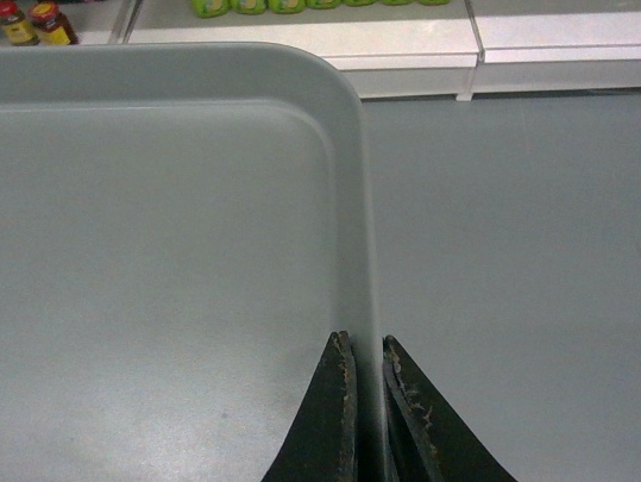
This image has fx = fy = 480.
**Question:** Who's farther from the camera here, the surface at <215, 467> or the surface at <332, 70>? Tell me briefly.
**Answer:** The surface at <332, 70> is the more distant one.

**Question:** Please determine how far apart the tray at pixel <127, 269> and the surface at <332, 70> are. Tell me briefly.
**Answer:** About 7.4cm.

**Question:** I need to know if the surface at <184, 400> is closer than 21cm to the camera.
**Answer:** Yes.

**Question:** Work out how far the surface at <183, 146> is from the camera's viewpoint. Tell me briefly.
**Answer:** That's 13.6cm.

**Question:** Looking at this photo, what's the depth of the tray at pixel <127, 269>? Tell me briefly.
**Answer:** About 11.8cm.

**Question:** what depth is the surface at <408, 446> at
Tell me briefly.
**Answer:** About 7.7cm from the camera.

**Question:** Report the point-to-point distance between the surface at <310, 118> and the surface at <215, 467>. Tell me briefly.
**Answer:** 9.3cm or so.

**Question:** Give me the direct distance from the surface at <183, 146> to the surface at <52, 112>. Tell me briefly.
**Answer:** Roughly 4.4cm.

